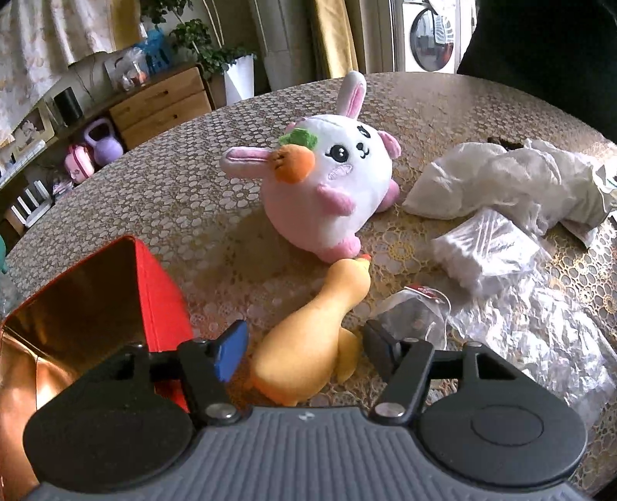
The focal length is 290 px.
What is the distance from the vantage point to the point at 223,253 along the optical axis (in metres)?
0.23

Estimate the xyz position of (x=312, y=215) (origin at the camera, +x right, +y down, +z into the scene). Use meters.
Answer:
(0.004, -0.025, 0.174)

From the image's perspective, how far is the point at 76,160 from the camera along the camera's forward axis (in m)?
1.06

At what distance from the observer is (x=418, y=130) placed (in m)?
0.33

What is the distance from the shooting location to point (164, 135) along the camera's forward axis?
1.495 ft

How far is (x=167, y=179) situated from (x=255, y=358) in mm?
299

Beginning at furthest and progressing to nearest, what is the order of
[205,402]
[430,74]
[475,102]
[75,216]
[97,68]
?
[97,68] → [430,74] → [475,102] → [75,216] → [205,402]

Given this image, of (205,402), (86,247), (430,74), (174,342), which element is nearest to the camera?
(205,402)

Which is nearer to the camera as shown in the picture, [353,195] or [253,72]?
[353,195]

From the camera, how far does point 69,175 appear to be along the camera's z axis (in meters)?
1.11

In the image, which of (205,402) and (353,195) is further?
(353,195)

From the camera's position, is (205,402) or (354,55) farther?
(354,55)

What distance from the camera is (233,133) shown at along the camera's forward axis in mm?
391

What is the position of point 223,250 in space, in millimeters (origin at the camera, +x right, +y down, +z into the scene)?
(-70, -5, 238)

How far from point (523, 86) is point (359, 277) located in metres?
0.73

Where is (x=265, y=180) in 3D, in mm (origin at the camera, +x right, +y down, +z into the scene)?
(-26, -48, 178)

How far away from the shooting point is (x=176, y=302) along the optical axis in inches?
7.39

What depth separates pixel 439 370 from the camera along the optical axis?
86 millimetres

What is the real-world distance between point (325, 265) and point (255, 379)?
0.346 ft

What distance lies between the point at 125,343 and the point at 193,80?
1455 millimetres

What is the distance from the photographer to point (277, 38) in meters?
1.23

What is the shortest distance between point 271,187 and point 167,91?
1.41 m

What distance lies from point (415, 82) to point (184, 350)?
580 millimetres
